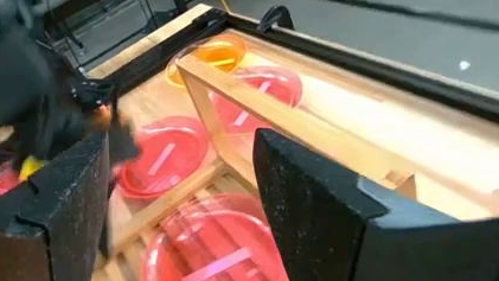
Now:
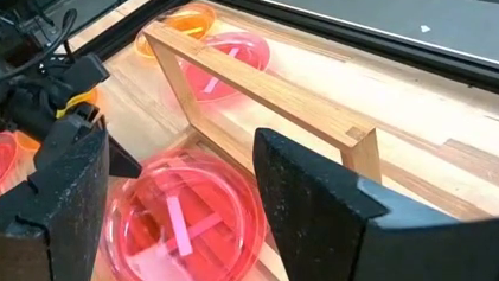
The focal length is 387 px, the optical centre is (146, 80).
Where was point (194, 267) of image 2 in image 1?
out of view
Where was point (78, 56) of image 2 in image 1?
[109, 81]
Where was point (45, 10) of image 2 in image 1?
[74, 31]
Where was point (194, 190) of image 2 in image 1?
[221, 223]
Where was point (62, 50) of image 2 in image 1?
[93, 75]
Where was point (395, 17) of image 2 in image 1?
[431, 52]
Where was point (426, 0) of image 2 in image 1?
[464, 36]
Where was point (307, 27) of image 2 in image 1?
[341, 64]
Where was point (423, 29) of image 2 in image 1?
[462, 66]
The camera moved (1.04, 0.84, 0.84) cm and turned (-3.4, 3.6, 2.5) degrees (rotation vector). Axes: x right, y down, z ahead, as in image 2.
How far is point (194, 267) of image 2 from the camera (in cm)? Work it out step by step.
Match in image 1: out of view, so can't triangulate
Estimated depth ≈ 36.5 cm
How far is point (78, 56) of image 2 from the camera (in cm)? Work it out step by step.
Match in image 1: (109, 81)
Lens distortion: small
Corrected for the turn = (109, 81) rotated by (3.4, -3.6, -2.5) degrees = (84, 60)
Parallax in x = 84 − 78 = 6 px, too small to triangulate
Estimated depth ≈ 79.3 cm
